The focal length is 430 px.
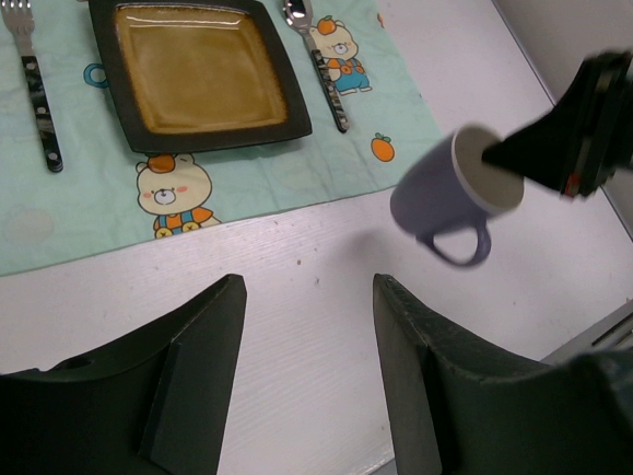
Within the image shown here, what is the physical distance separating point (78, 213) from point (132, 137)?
83 millimetres

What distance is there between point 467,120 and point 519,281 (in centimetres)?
24.3

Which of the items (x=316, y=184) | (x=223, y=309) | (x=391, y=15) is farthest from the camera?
(x=391, y=15)

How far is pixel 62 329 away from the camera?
335mm

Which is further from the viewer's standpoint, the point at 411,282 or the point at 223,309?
the point at 411,282

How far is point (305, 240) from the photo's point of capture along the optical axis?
0.448 metres

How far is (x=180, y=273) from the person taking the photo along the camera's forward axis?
0.386m

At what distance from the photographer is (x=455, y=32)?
692 millimetres

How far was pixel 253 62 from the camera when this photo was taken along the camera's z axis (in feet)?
1.617

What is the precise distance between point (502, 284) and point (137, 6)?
525 millimetres

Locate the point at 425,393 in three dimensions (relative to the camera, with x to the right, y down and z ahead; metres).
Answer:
(0.020, 0.028, 0.077)

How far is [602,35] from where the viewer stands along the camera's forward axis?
69.1 cm

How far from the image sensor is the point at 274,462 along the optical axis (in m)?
0.361

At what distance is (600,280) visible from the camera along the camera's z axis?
614 mm

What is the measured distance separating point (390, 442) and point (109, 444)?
0.397 meters

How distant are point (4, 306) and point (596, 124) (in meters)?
0.454

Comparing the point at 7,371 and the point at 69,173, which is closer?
the point at 7,371

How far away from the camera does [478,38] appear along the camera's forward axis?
71.3 cm

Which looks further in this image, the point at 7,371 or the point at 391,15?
the point at 391,15

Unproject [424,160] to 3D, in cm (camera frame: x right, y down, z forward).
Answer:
(9.5, -6.7, 37.2)

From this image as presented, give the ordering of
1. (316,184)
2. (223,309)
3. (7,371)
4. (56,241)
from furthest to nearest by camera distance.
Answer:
1. (316,184)
2. (56,241)
3. (7,371)
4. (223,309)

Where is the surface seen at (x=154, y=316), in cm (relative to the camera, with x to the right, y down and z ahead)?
(-13.7, 6.7, 36.5)

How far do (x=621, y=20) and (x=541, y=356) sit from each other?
0.555m
